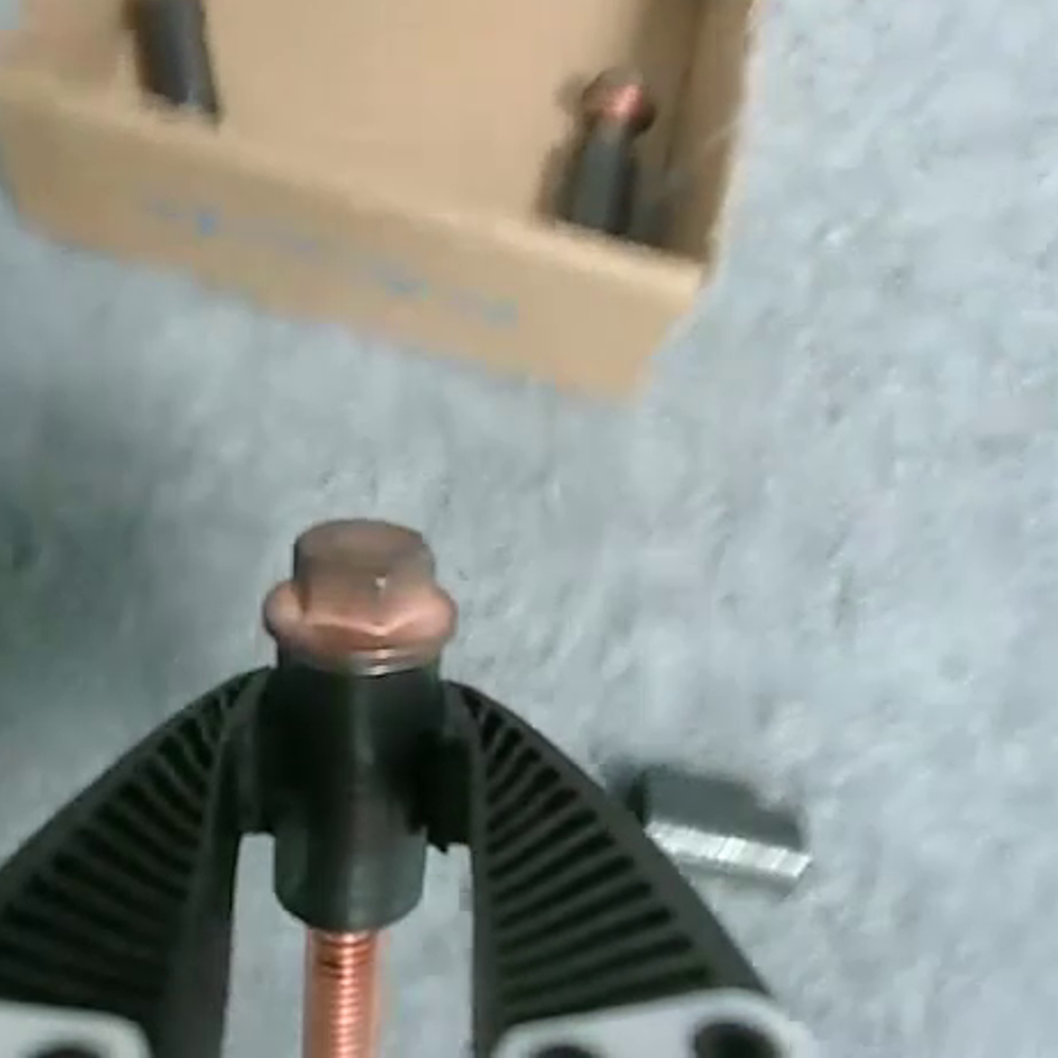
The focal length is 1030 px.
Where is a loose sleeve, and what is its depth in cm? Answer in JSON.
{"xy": [719, 822], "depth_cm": 21.1}
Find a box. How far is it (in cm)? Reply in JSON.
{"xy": [343, 244], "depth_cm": 22.1}
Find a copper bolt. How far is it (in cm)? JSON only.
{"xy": [361, 602], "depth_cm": 10.8}
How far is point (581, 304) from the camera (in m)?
0.219
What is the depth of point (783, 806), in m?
0.223
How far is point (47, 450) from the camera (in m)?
0.234
